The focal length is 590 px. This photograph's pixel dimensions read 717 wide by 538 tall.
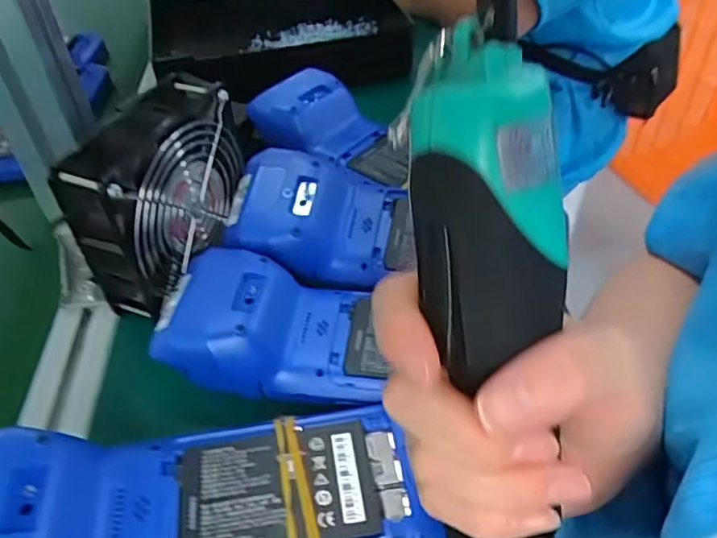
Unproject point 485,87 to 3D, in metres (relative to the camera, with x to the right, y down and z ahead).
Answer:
(0.033, -0.047, 0.155)

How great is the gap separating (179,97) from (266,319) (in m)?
0.153

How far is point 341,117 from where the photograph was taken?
496 mm

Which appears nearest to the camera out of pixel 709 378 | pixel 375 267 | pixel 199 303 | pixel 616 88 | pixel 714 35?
pixel 709 378

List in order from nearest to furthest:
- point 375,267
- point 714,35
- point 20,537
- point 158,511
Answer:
point 20,537, point 158,511, point 375,267, point 714,35

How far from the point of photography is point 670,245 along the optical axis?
1.088 feet

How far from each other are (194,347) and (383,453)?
116 millimetres

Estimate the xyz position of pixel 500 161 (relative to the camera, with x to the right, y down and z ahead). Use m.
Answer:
(0.036, -0.027, 0.151)

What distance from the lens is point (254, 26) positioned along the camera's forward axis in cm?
64.5

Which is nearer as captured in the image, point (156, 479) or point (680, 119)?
point (156, 479)

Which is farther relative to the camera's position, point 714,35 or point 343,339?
point 714,35

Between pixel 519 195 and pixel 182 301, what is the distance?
0.237m

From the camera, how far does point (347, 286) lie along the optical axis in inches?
15.33

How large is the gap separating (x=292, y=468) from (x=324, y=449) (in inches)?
0.70

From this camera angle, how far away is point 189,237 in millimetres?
376

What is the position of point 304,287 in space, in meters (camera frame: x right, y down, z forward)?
(-0.034, 0.011, 0.376)

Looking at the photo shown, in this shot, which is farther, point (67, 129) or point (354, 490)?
point (67, 129)

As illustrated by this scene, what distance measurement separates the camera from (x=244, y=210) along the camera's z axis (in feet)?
1.267

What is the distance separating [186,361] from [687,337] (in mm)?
244

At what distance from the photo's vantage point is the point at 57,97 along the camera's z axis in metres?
0.338

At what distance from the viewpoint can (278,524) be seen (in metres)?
0.268

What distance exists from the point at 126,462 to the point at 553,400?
21.6 centimetres

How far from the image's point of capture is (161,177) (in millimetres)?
354
